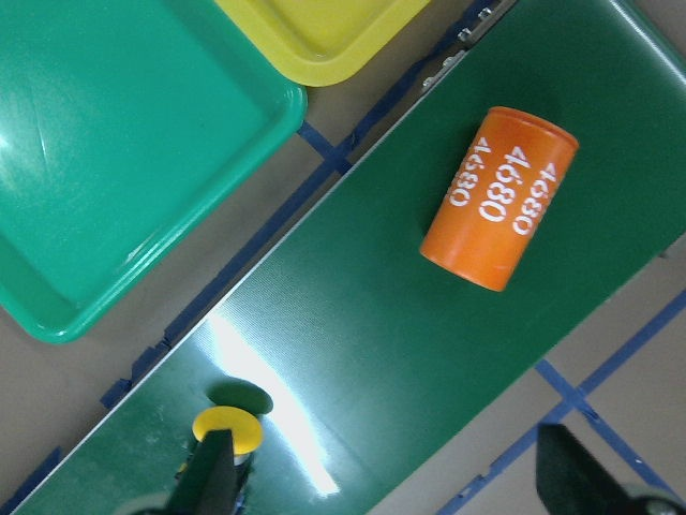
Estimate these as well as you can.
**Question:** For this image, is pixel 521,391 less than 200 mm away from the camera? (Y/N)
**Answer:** N

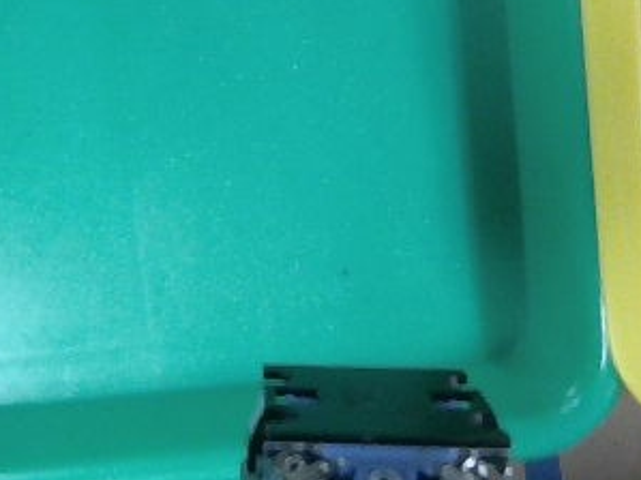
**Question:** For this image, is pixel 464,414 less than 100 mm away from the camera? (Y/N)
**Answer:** N

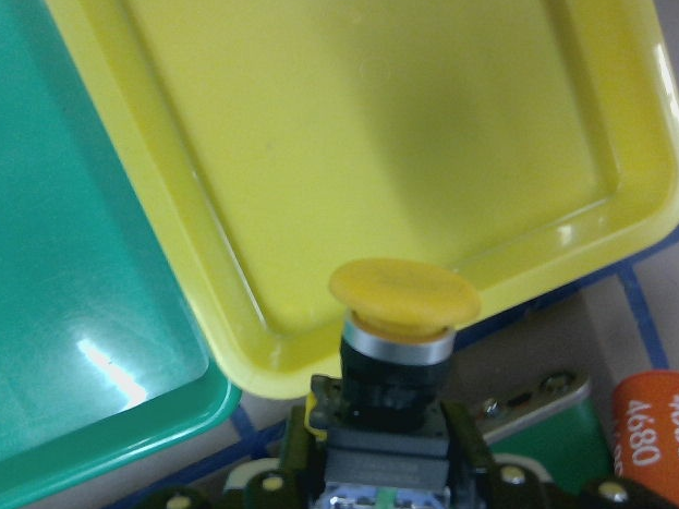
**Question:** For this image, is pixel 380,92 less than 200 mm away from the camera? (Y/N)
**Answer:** N

